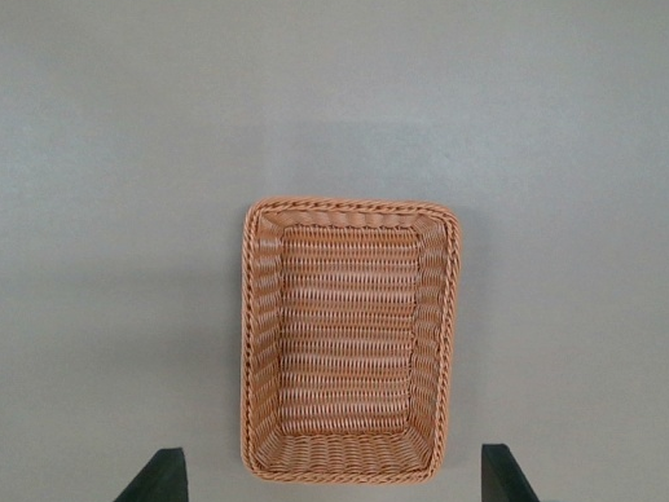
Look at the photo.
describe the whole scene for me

A rectangular brown woven basket sits on a plain grey surface, seen from above. Two dark gripper tips poke in at the bottom edge, one on each side. Nothing else is on the surface.

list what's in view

woven basket, grey surface, two dark gripper tips

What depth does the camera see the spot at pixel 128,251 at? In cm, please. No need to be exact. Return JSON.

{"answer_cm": 63}

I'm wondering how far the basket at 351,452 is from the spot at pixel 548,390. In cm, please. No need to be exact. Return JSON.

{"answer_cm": 27}

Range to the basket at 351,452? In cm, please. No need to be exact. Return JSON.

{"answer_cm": 63}

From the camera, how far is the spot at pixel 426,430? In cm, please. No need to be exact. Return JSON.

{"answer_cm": 62}

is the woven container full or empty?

empty

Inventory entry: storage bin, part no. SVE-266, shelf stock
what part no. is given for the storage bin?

SVE-266

